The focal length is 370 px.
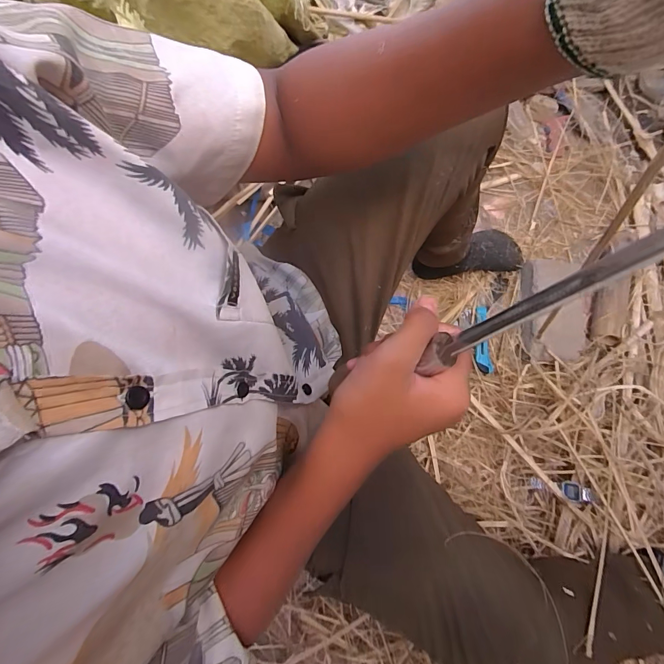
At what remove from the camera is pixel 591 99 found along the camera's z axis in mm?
811

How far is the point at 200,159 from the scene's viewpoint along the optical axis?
24.0 cm

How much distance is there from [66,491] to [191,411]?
0.063 meters

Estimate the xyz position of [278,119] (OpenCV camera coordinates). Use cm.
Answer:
(-3.9, -15.5, 26.0)

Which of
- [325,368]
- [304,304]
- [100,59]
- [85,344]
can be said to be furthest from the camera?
[304,304]

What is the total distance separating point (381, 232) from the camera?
403 mm

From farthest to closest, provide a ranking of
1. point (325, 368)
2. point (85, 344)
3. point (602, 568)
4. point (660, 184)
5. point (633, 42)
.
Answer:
point (660, 184), point (602, 568), point (325, 368), point (85, 344), point (633, 42)

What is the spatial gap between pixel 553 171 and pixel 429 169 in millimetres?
622

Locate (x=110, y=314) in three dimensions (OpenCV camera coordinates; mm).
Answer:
(-110, -10, 186)

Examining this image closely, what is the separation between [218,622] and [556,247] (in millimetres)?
869

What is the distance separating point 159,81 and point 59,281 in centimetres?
13.2

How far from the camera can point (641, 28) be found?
10.4cm

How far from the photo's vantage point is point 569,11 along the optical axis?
0.114 meters

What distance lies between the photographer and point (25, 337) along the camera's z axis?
15.7cm

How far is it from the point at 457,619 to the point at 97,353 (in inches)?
17.56

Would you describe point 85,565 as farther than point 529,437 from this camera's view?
No

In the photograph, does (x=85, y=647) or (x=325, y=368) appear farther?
(x=325, y=368)

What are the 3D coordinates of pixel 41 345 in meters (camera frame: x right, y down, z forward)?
(-0.123, 0.005, 0.161)

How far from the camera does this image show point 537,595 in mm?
439

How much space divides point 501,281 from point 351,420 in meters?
0.672

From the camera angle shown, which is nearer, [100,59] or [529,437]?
[100,59]

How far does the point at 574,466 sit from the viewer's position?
67.8 cm

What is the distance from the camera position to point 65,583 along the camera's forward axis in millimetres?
166
